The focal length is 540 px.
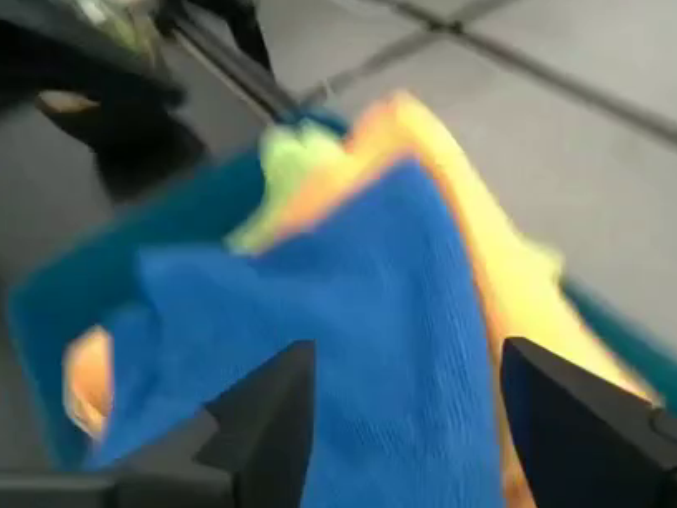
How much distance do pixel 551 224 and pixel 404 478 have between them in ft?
4.072

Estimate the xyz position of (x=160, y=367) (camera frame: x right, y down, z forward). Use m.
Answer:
(-0.066, 0.042, 0.201)

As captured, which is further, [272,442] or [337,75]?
[337,75]

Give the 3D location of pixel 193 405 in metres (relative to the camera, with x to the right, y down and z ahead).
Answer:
(-0.048, 0.051, 0.180)

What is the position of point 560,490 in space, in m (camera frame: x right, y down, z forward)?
(0.034, 0.036, 0.080)

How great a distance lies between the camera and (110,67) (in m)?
0.172

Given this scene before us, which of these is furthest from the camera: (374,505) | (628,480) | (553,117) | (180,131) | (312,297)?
(553,117)

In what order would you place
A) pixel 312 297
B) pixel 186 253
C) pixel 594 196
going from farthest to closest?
pixel 594 196 > pixel 186 253 > pixel 312 297

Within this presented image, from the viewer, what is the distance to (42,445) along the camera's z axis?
271 mm

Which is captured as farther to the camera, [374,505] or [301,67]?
[301,67]

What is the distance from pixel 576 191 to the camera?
1325mm

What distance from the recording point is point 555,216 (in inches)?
50.70

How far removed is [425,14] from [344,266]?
6.910 feet

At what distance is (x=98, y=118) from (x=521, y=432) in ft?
1.276

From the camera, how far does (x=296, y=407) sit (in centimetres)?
8.5

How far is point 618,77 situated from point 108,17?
1.583 m

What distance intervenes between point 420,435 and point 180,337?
3.91 inches

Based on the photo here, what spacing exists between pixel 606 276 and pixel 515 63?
0.879 m

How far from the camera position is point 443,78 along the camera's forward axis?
1760 mm

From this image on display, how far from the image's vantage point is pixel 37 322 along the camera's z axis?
0.247 metres

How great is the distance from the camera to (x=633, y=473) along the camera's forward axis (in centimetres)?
6.2

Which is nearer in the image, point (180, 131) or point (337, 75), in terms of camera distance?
point (180, 131)

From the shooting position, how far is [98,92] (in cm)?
18.0
